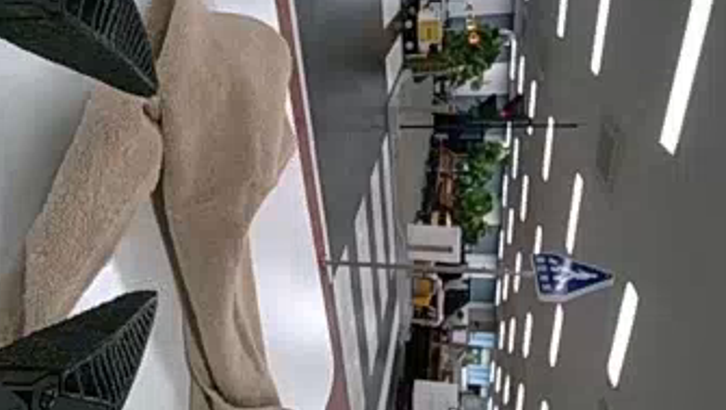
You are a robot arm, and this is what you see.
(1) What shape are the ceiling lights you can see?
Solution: The ceiling lights are long, thin strips.
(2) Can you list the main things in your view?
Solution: I can see my two black gripper fingers, a cloth on a white surface, a sign on a pole, striped floor markings, plants and ceiling lights.
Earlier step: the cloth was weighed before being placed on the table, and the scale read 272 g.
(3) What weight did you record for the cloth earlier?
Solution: 272 g
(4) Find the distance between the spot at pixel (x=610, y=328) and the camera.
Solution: 5.23 m
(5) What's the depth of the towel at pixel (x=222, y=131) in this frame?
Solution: 0.31 m
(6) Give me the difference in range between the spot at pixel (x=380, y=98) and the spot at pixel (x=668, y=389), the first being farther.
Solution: 2.23 m
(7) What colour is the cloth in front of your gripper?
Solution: The cloth is a tan or light brown colour.
